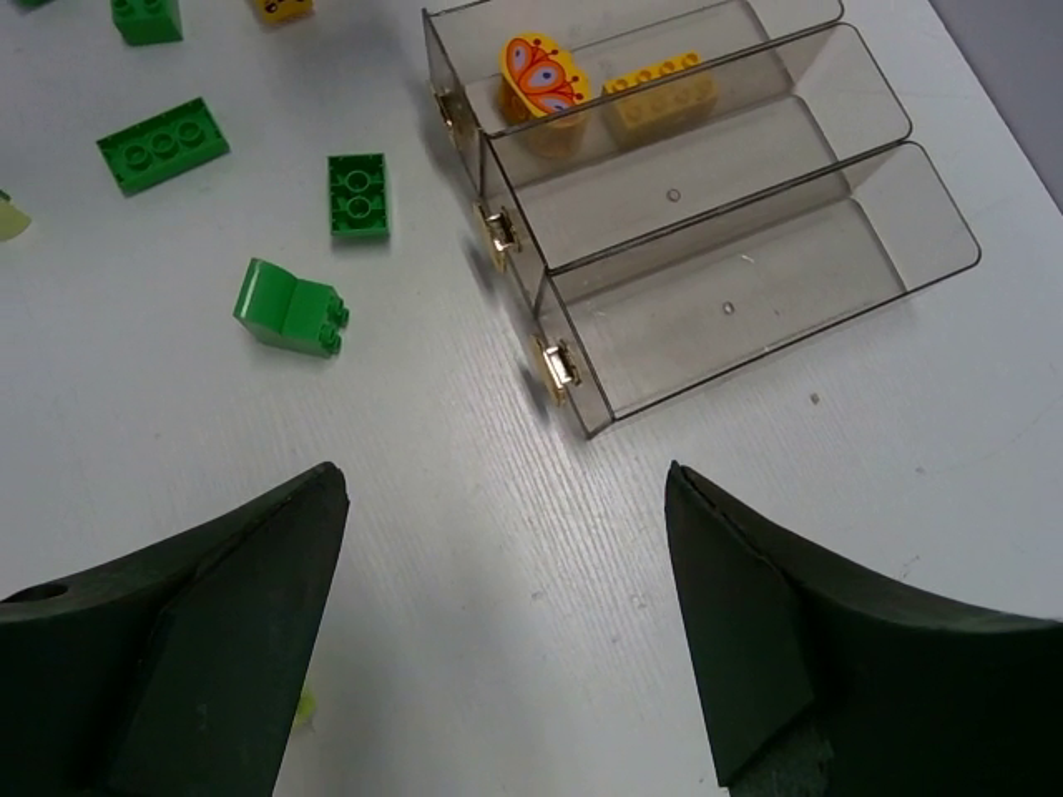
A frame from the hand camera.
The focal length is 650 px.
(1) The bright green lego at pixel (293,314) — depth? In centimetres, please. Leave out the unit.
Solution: 33.2
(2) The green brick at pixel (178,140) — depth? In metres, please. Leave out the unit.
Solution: 0.374
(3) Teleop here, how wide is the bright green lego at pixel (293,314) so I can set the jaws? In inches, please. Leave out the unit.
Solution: 1.5
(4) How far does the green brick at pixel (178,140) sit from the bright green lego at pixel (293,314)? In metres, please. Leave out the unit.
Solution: 0.142
